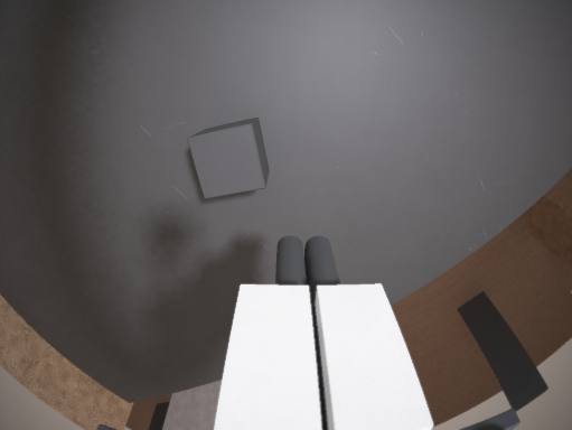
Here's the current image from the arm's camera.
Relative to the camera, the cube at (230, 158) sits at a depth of 20.8cm.
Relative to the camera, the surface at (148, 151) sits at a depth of 25.8cm.
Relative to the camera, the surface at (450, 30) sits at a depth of 19.9cm.
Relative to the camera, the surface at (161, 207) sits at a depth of 28.6cm.
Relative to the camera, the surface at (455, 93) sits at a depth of 22.8cm.
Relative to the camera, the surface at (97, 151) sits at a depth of 25.5cm.
